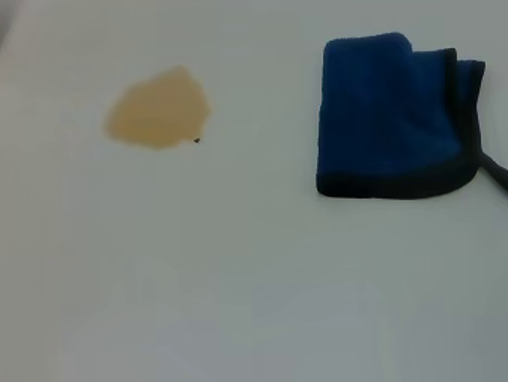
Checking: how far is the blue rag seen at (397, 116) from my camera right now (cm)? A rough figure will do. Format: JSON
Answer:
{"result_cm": 59}
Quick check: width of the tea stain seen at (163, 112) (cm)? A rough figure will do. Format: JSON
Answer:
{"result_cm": 7}
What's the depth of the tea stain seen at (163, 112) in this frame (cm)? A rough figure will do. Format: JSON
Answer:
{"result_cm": 61}
